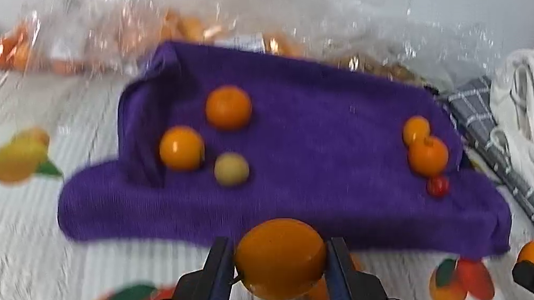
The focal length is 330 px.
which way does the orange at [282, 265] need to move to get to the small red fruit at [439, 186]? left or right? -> right
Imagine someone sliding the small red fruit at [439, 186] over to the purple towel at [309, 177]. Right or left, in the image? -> left
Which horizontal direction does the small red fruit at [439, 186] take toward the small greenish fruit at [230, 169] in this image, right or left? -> left
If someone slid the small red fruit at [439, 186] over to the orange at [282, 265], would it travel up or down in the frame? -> down
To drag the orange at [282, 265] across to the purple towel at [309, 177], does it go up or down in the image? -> up
